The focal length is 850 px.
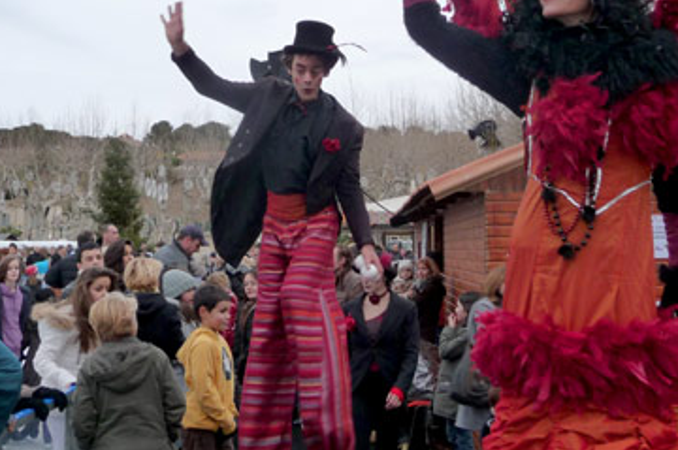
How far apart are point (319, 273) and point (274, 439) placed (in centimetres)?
70

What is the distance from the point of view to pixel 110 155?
108 feet

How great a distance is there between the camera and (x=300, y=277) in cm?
325

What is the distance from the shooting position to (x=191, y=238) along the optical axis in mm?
7931

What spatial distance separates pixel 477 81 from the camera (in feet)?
8.31

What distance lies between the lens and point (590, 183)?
232 centimetres

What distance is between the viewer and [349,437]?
3.30 meters

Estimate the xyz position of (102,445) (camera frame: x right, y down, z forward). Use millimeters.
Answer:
(-1102, 1025, 4012)

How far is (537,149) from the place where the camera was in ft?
7.71

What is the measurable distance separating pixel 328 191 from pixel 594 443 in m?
1.52

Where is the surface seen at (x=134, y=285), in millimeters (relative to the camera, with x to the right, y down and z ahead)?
(-1294, 380, 5403)

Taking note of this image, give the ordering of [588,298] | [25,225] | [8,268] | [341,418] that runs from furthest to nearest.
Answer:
[25,225]
[8,268]
[341,418]
[588,298]

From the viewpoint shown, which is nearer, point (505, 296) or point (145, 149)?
point (505, 296)

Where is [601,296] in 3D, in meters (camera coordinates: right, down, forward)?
(0.69, 0.19, 2.28)

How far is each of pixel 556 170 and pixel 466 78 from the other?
43 cm

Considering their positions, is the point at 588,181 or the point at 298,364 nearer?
the point at 588,181

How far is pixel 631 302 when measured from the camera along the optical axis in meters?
2.29

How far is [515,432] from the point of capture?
2.30m

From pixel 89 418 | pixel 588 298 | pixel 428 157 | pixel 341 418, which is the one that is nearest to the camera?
pixel 588 298

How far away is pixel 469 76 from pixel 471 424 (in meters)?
4.14

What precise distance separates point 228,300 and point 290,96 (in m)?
1.78

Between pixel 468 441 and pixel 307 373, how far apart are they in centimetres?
352

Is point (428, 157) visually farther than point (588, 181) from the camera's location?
Yes
